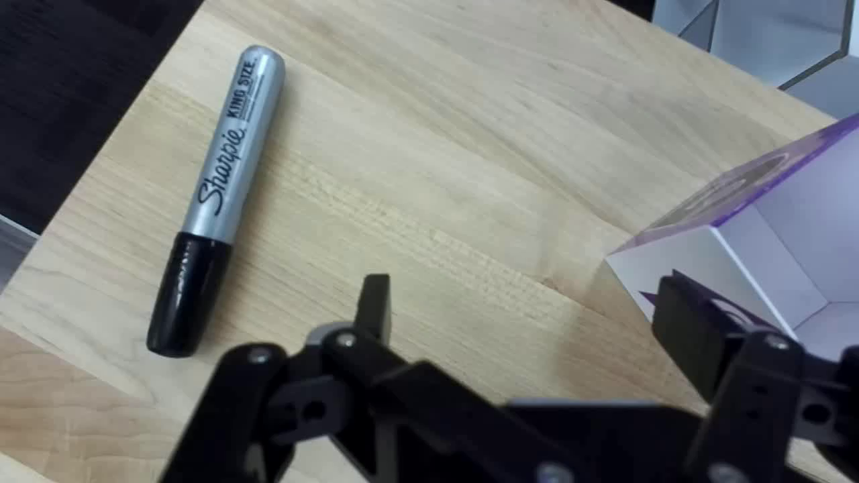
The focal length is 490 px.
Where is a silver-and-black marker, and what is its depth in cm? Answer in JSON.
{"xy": [198, 260], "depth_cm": 20.1}
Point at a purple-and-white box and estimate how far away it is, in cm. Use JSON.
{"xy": [759, 237], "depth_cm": 24.0}
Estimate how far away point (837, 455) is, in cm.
11.3
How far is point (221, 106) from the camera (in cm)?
23.3
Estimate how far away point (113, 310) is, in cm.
21.6
